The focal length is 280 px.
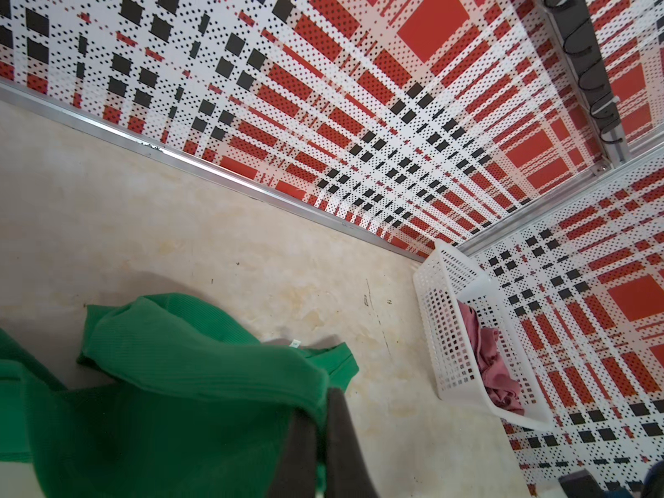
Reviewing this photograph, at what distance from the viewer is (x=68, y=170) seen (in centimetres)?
30.9

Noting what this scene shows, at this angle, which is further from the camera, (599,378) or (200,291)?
(599,378)

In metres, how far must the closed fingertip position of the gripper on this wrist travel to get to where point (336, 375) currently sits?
0.335

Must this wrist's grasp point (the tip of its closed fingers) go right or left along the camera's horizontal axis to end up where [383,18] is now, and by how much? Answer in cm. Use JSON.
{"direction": "right", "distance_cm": 7.1}

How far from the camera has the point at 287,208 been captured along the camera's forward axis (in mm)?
547

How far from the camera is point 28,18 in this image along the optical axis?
29.5 centimetres

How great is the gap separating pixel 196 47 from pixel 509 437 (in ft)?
3.147

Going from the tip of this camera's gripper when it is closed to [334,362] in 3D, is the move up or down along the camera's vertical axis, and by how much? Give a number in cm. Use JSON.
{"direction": "down", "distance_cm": 10.5}

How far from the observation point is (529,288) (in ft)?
2.428

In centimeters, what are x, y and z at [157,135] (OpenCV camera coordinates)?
(-28.0, -17.0, 43.4)

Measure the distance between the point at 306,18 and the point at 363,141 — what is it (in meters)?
0.214

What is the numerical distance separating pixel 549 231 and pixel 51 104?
100.4 cm

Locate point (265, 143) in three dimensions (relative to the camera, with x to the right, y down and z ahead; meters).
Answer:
(-0.119, -0.176, 0.492)

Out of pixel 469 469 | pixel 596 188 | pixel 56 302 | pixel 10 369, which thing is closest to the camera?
pixel 10 369

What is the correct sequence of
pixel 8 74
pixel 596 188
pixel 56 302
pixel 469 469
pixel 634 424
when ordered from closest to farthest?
pixel 56 302, pixel 8 74, pixel 469 469, pixel 634 424, pixel 596 188

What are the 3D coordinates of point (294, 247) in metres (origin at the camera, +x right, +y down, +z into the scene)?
(-0.067, -0.002, 0.494)

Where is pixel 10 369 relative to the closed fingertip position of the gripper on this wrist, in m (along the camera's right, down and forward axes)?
(-0.222, 0.029, 0.093)

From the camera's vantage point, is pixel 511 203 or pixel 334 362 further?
pixel 511 203

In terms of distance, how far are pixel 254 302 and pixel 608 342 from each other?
733mm

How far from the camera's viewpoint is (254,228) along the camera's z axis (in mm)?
454

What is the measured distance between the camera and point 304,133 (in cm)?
48.9

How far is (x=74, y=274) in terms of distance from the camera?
26.7 cm

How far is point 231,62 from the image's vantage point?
1.226 ft

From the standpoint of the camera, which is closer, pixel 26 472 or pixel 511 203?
pixel 26 472

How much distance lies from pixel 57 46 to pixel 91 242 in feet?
0.775

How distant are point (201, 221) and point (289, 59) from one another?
0.245m

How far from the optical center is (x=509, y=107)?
1.670 ft
